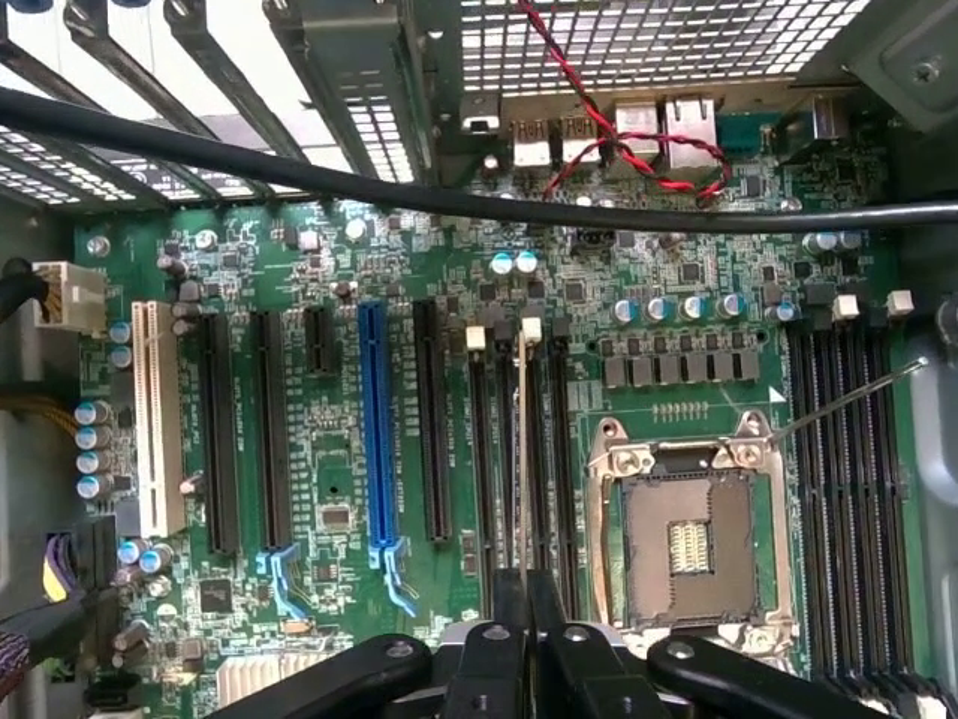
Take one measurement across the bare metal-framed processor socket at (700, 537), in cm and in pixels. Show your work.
True span ≈ 7.8 cm
Endpoints: (586, 542), (787, 534)
Span in pixels = √((787 − 586)² + (542 − 534)²) = 201 px
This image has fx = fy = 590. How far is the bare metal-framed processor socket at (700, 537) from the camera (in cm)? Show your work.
Distance = focal length × true span ÷ span in pixels = 590 × 7.8 ÷ 201 = 22.9 cm
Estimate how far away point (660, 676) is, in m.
0.09
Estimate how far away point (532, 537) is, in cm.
22.4
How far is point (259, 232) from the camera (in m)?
0.23
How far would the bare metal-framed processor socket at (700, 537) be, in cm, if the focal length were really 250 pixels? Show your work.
Distance = focal length × true span ÷ span in pixels = 250 × 7.8 ÷ 201 = 9.7 cm
